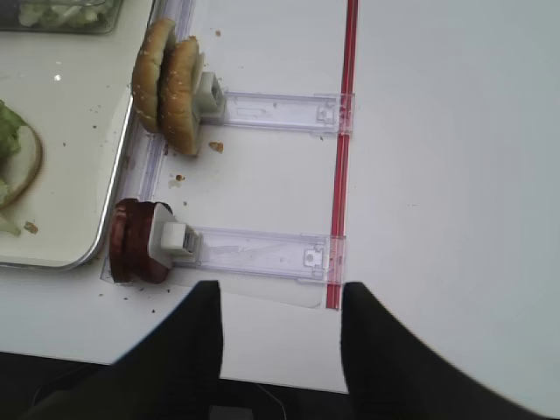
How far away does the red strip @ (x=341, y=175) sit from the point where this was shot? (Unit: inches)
I'd estimate 14.2 in.
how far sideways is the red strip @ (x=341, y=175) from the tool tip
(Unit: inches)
2.0 in right, approximately.
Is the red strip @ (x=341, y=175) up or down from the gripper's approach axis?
It's down.
